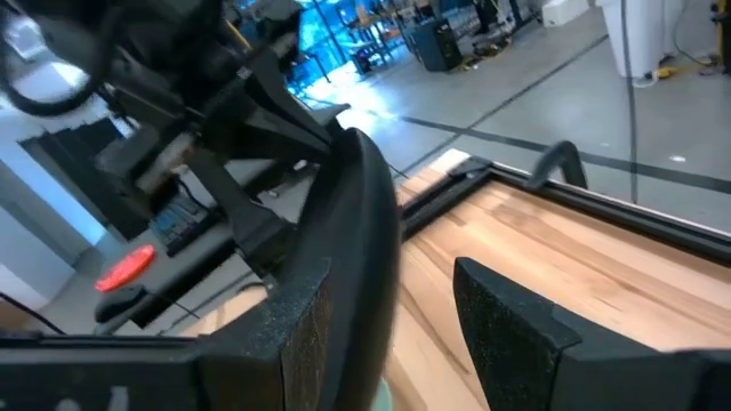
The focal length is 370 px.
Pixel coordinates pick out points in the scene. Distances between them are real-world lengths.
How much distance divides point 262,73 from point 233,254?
0.68 meters

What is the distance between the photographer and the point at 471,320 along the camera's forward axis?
0.09 metres

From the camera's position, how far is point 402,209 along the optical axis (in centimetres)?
65.4

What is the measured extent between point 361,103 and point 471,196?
180.45 inches

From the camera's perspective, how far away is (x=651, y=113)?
204.1 cm

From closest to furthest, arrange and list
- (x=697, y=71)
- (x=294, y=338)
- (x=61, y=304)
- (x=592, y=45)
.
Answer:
(x=294, y=338) < (x=697, y=71) < (x=592, y=45) < (x=61, y=304)

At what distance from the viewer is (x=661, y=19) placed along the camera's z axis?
7.372 feet

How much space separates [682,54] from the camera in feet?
7.78

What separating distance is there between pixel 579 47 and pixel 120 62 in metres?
3.95

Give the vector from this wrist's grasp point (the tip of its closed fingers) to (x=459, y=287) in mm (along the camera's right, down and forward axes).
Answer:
(16, 3, -7)

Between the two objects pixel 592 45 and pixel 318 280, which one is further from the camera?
pixel 592 45

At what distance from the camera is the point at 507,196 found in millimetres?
572

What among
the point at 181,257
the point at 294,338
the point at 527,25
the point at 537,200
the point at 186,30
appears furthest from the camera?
the point at 527,25

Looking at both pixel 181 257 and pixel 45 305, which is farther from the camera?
pixel 45 305

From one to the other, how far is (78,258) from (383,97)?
4.48 meters

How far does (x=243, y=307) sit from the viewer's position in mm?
671

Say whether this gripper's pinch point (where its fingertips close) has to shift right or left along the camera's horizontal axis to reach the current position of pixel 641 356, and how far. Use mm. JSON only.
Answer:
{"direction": "right", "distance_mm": 24}

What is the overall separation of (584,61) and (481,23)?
2.23m

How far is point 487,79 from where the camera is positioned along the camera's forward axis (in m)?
3.77

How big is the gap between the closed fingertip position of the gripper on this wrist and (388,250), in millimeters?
25

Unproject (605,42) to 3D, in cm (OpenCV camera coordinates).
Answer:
(205.9, -140.0, 310.0)

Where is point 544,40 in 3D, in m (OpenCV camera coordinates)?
(1.928, -1.779, 3.895)

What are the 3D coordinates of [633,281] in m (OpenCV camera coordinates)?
(0.271, 0.073, 0.367)

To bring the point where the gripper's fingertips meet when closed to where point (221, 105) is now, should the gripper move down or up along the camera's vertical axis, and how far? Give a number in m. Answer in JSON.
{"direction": "up", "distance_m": 0.080}

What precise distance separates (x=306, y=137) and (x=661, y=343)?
0.34 m

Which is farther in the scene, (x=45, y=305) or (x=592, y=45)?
(x=45, y=305)

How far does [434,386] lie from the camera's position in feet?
1.23
